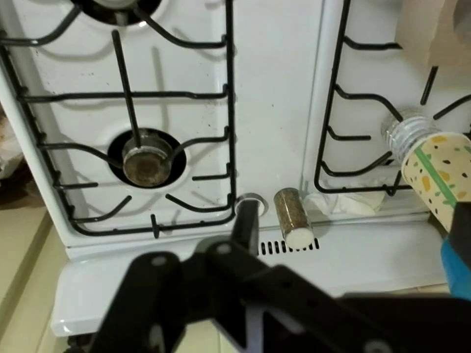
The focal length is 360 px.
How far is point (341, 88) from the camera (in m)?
0.441
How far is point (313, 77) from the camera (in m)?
0.444
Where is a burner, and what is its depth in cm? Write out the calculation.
Position in the image: (146, 173)
Edge pixels: (142, 129), (152, 187)
Span in pixels = sqrt((152 - 142)^2 + (187 - 129)^2) = 59 px
Real span: about 8.1 cm
Depth = focal length * real span / span in pixels = 360 * 8.1 / 59 = 49.4 cm
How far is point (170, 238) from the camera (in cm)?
55.8
